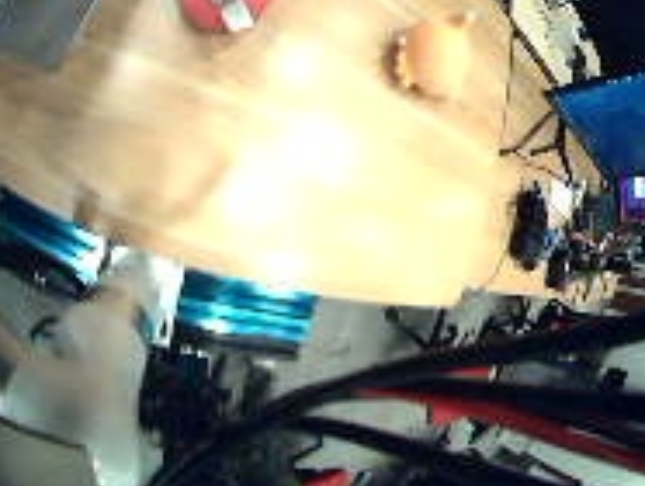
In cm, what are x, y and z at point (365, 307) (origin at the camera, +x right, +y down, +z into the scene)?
(21.3, 33.0, 134.9)

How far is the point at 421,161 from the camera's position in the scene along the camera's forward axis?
399 mm

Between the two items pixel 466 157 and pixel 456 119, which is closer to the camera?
pixel 456 119

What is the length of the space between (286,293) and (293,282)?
0.083 m

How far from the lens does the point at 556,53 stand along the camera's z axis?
583 millimetres

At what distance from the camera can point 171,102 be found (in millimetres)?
253

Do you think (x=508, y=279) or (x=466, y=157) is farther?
(x=508, y=279)

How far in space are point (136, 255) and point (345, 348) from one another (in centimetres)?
122.7

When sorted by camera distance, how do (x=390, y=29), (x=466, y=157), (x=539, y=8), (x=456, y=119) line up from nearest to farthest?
1. (x=390, y=29)
2. (x=456, y=119)
3. (x=466, y=157)
4. (x=539, y=8)

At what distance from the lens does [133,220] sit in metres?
0.278

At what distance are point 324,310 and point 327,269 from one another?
3.021 ft

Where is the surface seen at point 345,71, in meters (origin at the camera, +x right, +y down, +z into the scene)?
(0.029, -0.237, 0.311)

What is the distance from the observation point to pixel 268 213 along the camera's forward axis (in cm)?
33.3

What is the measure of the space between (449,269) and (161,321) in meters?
0.510

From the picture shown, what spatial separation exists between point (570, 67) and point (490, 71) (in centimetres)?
83.0

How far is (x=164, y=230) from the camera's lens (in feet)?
0.965

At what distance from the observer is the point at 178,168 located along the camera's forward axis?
0.915 ft

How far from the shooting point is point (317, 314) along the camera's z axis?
49.26 inches

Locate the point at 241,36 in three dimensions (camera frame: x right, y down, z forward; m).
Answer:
(-0.112, -0.248, 0.251)

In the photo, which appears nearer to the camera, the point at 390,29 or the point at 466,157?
the point at 390,29

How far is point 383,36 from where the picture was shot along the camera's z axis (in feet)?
1.026

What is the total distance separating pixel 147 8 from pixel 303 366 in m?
1.425

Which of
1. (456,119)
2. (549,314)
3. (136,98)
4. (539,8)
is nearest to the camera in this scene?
(136,98)
